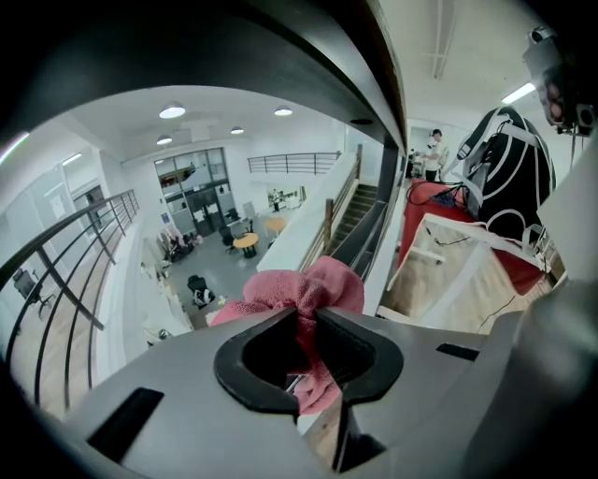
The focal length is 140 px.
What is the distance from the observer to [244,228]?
781.8 centimetres

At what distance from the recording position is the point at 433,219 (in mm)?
353

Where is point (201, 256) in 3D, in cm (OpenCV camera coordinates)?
(-479.8, 84.4, 571.7)

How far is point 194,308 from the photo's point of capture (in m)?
3.566

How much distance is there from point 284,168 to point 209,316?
6.453 m

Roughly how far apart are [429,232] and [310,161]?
5.593 meters

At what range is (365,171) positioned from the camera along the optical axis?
5539 mm

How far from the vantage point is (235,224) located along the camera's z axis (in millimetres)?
8265

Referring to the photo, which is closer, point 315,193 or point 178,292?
point 315,193

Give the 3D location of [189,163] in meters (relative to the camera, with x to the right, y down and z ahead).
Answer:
(-5.680, -3.721, 5.348)

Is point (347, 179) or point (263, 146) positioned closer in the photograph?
point (347, 179)

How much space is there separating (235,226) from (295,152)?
537.4 centimetres

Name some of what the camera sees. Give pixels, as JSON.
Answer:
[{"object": "crumpled pink-red cloth", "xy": [302, 293]}]

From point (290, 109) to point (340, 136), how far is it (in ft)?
7.496

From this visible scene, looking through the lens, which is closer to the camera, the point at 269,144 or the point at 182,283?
the point at 182,283

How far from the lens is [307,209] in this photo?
284.6 cm

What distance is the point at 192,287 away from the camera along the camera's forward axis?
3.154 m

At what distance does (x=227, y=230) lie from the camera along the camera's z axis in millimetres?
5851
